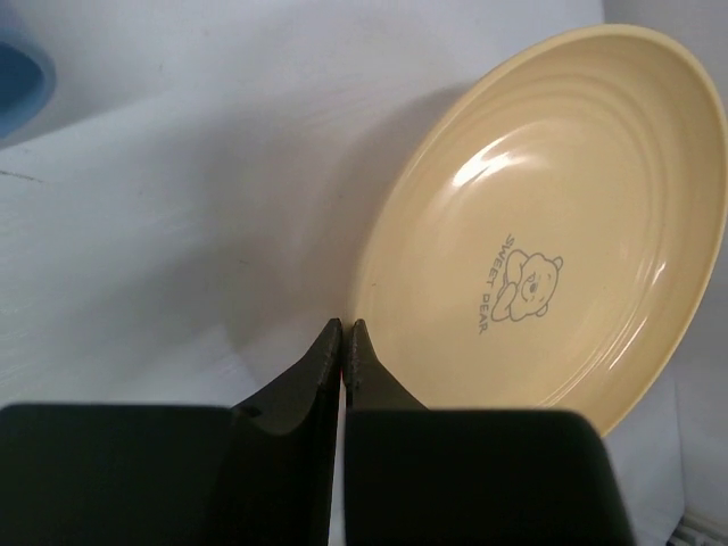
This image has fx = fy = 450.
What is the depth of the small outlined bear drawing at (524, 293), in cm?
20.3
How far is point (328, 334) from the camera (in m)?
0.129
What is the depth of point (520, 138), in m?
0.168
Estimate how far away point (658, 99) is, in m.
0.172
